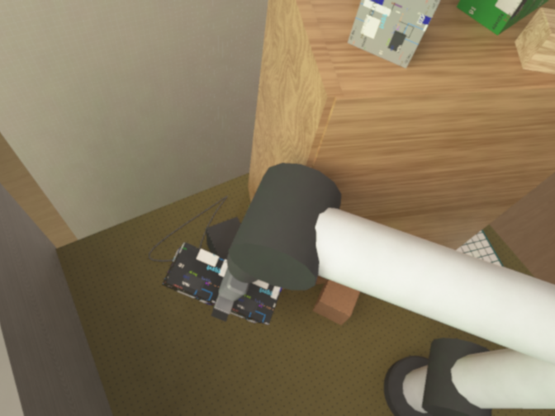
| deeper object, the box @ column 336, row 301 vs the cube @ column 552, row 41 | box |
| depth of point column 261, row 258 (millimetres) | 422 |
| spatial distance the cube @ column 552, row 41 to the box @ column 336, row 301 (millimetres) | 559 |
